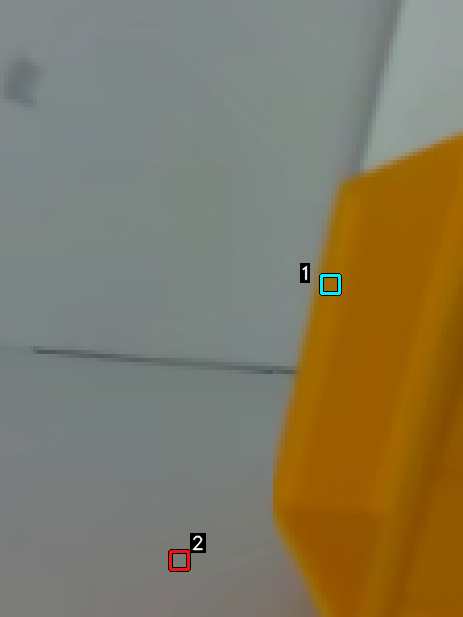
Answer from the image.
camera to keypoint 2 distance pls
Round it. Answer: About 58 centimeters
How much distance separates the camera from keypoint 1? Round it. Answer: About 52 centimeters
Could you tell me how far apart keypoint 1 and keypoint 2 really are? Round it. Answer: About 18 centimeters
